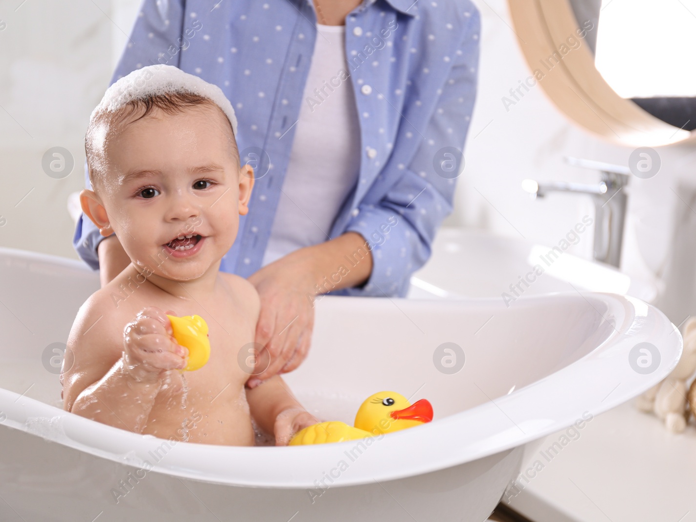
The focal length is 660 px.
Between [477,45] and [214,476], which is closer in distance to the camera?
[214,476]

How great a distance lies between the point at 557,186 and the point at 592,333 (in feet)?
2.64

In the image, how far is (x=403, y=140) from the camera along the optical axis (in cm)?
111

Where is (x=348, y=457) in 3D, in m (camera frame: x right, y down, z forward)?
(0.00, 0.14, 0.47)

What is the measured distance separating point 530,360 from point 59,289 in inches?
31.7

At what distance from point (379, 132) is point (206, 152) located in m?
0.40

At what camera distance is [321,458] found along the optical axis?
1.56 ft

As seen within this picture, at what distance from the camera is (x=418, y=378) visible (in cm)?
103

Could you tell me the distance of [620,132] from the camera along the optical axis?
1554 mm

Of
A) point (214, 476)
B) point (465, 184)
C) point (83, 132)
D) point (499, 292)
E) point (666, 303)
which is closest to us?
point (214, 476)

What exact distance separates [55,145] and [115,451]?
2274 millimetres

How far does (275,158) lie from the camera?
3.43 feet

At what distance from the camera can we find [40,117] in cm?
243

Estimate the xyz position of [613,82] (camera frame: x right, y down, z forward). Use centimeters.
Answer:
(65, -44, 161)

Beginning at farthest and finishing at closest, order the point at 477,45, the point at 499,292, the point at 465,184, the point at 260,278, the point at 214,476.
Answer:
the point at 465,184 > the point at 499,292 > the point at 477,45 > the point at 260,278 > the point at 214,476

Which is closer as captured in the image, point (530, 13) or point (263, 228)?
point (263, 228)

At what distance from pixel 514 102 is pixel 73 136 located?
1.65 meters

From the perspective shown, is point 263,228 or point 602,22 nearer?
point 263,228

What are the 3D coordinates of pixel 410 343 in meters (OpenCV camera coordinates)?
(0.10, 0.13, 1.04)

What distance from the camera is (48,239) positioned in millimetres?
2495

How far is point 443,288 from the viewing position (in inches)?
70.3

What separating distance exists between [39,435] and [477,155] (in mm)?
1816

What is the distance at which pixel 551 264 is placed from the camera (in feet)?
5.57
